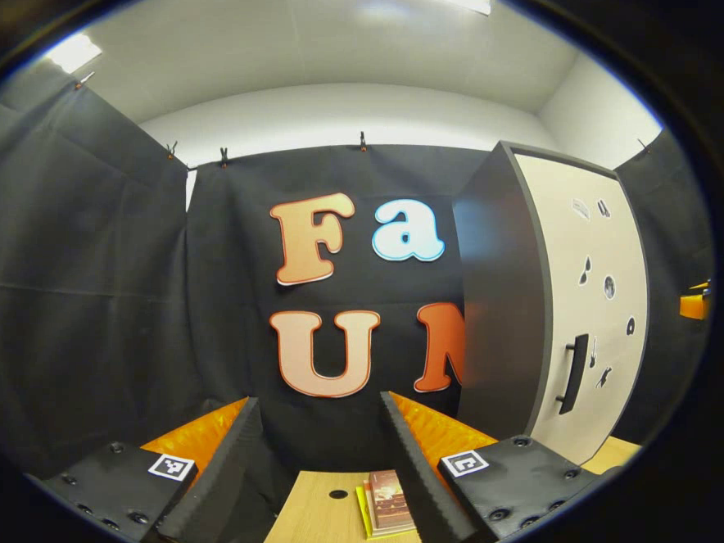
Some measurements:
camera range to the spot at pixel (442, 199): 89.8 cm.
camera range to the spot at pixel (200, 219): 84.0 cm.
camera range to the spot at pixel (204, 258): 80.7 cm.
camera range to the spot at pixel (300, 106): 124.5 cm.
